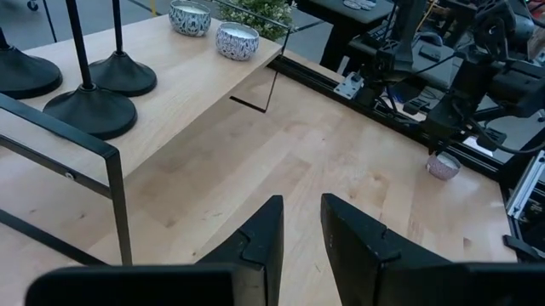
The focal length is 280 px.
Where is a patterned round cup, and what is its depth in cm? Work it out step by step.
Location: (190, 18)
Edges: (168, 14), (210, 21)
Size in the image = sqrt((210 - 168)^2 + (21 - 14)^2) = 43 px
True size: about 6.1 cm
Distance from the camera = focal length * true size / size in the image = 280 * 6.1 / 43 = 39.7 cm
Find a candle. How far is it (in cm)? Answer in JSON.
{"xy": [235, 32], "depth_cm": 38.2}
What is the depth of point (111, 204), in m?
0.199
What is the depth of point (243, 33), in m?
0.389
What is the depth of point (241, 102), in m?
0.595
